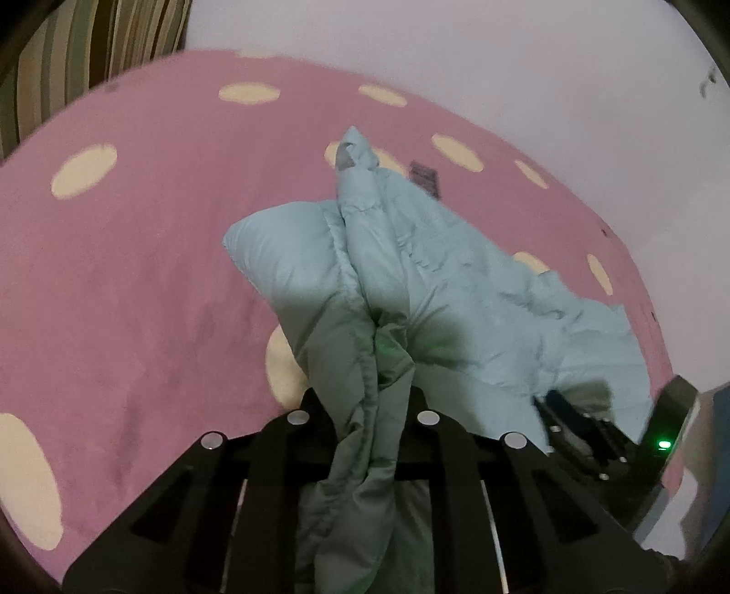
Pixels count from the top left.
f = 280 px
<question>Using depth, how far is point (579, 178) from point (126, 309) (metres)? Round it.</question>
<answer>It's about 1.08 m.</answer>
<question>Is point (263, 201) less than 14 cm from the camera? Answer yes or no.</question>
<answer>no</answer>
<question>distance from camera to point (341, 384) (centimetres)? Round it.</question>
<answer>9 cm.</answer>
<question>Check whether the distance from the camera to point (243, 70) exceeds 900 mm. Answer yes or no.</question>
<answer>no</answer>
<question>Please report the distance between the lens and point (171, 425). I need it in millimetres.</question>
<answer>Around 120 mm.</answer>
